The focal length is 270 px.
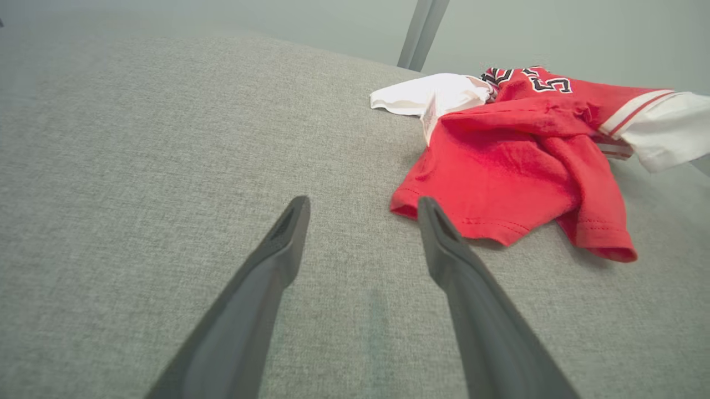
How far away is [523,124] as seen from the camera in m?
0.223

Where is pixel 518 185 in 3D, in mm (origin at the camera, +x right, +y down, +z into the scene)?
(127, -3, 208)

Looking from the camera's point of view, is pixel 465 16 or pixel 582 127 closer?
pixel 582 127

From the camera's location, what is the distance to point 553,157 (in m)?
0.220

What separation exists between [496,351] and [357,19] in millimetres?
695

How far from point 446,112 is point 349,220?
0.147m

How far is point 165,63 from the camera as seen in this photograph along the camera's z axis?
0.240 m

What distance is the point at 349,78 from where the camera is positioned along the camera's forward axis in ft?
0.978

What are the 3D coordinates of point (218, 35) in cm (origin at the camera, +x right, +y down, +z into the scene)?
(-16.0, -18.1, 31.1)

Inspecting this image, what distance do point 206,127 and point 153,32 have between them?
0.196m

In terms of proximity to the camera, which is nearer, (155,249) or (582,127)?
(155,249)

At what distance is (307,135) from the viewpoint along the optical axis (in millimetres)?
210

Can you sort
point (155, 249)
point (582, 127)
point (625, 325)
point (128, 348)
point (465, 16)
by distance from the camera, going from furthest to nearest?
point (465, 16), point (582, 127), point (625, 325), point (155, 249), point (128, 348)

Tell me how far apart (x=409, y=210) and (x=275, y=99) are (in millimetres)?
150

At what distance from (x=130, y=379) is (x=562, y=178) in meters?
0.284

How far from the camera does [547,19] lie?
0.617 meters

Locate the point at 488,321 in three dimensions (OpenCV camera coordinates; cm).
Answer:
(3.1, 3.0, 6.1)

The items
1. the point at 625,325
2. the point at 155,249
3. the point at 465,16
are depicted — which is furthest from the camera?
the point at 465,16

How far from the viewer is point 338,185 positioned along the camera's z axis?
0.183 m

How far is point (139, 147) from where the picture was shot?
16.8 cm

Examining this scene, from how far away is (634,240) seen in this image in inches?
8.51

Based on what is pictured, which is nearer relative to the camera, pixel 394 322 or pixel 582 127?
pixel 394 322

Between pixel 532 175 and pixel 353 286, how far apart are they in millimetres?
173
